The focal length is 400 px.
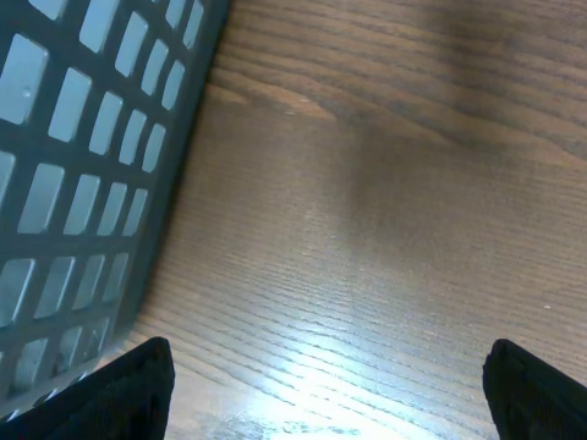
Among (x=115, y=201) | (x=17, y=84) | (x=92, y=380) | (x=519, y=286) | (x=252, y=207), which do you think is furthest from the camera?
(x=252, y=207)

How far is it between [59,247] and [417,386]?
0.657 ft

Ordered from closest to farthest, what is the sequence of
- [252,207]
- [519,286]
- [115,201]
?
[115,201], [519,286], [252,207]

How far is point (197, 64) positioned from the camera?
0.812ft

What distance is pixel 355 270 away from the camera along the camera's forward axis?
0.244 meters

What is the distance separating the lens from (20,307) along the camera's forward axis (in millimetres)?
159

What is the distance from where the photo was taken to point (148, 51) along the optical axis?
0.629ft

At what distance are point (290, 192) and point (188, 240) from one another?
7.5 cm

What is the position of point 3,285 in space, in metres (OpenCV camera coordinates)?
(-0.103, 0.023, 0.149)

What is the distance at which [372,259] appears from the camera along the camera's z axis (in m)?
0.243

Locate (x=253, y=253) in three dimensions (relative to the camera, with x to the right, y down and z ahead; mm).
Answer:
(-25, 22, 260)

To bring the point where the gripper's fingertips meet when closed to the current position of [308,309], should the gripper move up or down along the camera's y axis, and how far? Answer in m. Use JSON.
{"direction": "down", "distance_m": 0.022}

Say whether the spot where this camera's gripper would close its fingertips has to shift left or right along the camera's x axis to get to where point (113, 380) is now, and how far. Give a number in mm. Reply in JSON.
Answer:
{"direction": "left", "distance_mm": 41}

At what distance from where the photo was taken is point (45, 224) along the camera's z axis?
15.9 centimetres

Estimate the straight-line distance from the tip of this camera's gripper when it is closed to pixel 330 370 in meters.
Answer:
0.160

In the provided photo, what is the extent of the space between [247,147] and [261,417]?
17.3 centimetres

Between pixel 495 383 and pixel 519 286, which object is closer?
pixel 495 383

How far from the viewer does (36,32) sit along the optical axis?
0.431 ft

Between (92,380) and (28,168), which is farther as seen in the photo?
(28,168)

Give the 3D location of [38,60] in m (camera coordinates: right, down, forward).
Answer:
(-0.083, -0.052, 0.136)

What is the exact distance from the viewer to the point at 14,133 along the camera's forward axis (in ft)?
0.439

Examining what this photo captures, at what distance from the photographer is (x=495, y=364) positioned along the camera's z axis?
0.087 meters

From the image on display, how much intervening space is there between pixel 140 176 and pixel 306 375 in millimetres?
152

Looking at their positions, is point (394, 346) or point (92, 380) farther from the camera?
point (394, 346)

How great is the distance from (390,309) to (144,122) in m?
0.172

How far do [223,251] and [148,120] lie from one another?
0.310 feet

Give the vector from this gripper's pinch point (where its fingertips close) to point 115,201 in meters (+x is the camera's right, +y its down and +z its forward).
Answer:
(-0.093, -0.043, 0.106)
